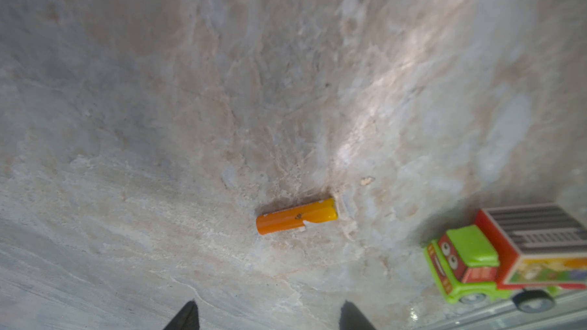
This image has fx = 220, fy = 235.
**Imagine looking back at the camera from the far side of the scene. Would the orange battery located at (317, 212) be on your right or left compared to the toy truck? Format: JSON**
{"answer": "right"}

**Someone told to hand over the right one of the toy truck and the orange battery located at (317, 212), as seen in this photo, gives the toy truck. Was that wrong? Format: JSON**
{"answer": "no"}

